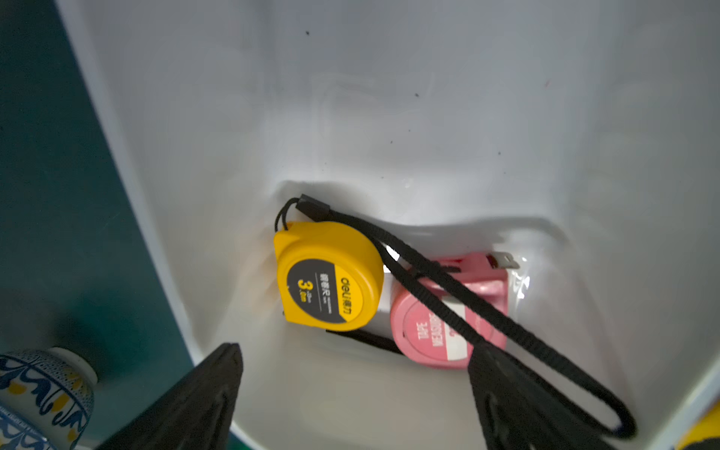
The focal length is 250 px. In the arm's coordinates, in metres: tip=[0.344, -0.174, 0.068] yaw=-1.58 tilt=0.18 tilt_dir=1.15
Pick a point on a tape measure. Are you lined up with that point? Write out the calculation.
Tape measure: pixel (331, 277)
Where the gripper would land: (365, 305)
Gap right in the picture ≈ -0.016 m
Gap up in the picture ≈ 0.013 m
Picture right, in the arm's axes = (cos(yaw), sin(yaw)) = (cos(-1.58), sin(-1.58)) = (-0.009, -1.000)
Picture up, in the arm's axes = (-sin(yaw), cos(yaw)) = (1.000, -0.009)
Move = gap right × picture right + gap up × picture up = -0.016 × (-0.009, -1.000) + 0.013 × (1.000, -0.009) = (0.013, 0.016) m
Goal = tip + move = (0.344, -0.174) + (0.013, 0.016) = (0.357, -0.158) m
Length of the move = √(0.013² + 0.016²) = 0.021 m
Lined up (within 0.02 m)? 0.021 ≥ 0.02, so no
